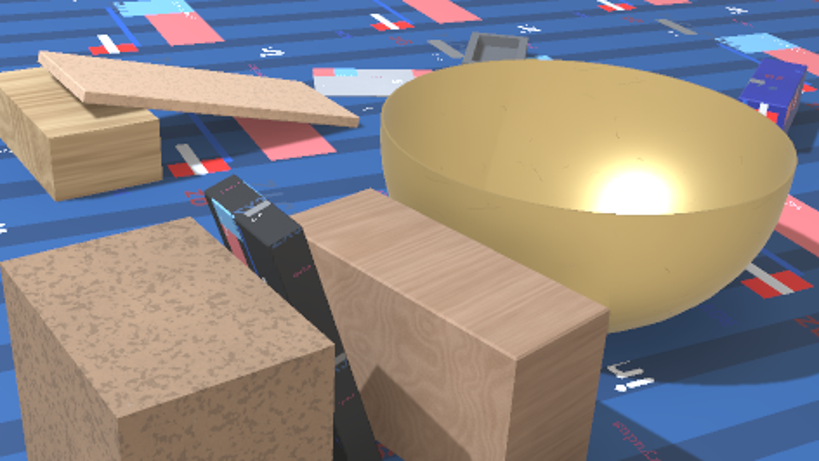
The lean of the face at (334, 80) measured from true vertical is 90°.
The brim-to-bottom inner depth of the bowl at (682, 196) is 73 millimeters.
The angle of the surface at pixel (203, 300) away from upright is 90°.
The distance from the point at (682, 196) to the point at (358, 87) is 271 millimeters.
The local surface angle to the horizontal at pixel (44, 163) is 90°.
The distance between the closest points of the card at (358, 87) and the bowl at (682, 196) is 168 millimeters.
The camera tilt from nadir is 63°.
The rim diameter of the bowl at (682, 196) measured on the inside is 179 millimeters.
